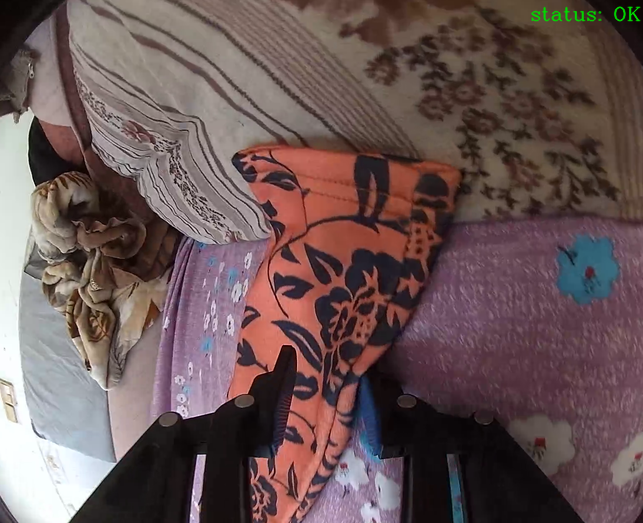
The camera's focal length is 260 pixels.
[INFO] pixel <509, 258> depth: 0.079 meters.
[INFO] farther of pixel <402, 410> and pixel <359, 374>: Pixel <359, 374>.
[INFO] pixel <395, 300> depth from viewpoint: 0.103 meters.
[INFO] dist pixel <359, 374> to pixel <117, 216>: 0.479 meters.
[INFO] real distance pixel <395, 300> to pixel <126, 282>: 0.506 meters.
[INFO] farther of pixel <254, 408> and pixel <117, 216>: Pixel <117, 216>.
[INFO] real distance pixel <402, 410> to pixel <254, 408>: 0.048 meters.
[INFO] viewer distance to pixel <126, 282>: 0.396 meters.
